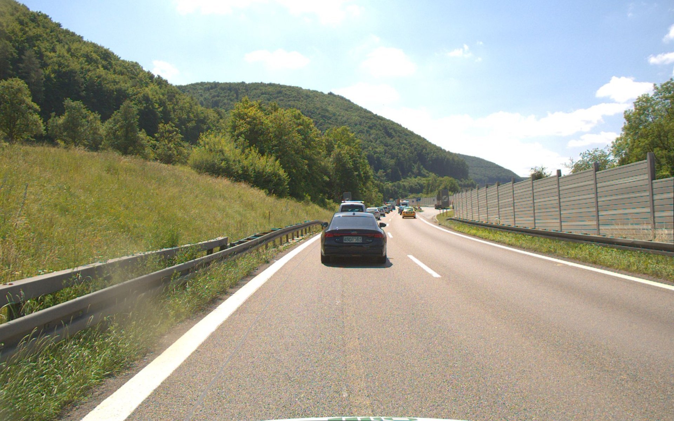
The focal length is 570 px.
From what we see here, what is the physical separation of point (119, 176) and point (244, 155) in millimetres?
42127

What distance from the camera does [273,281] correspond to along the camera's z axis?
39.2ft

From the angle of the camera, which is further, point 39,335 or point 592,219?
point 592,219

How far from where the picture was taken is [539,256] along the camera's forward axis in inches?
737

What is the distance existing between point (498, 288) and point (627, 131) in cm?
7098

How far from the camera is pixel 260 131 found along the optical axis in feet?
255

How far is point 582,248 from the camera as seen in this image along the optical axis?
1765cm

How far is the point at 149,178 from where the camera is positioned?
27.7 m

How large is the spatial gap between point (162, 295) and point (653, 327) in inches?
259

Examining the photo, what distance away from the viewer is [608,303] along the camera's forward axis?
30.8 feet

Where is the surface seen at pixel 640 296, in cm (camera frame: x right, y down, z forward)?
(530, 153, 1010)

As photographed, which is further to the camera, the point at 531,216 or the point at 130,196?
the point at 531,216

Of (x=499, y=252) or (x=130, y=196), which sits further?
(x=130, y=196)

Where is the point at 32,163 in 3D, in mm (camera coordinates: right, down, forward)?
(-11104, -1498, 20313)

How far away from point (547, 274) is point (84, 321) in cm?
1103

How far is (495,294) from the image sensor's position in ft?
34.4

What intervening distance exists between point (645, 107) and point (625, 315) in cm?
7232

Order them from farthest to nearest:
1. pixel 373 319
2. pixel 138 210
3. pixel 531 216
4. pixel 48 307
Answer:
pixel 531 216 > pixel 138 210 > pixel 373 319 > pixel 48 307

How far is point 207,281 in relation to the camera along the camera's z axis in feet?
29.6

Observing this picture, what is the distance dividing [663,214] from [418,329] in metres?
13.1

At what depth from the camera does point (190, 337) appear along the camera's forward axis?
6802 mm

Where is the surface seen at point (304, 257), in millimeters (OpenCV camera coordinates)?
(-1212, 1514, 17935)

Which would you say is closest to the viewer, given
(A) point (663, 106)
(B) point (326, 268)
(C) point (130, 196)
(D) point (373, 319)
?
(D) point (373, 319)
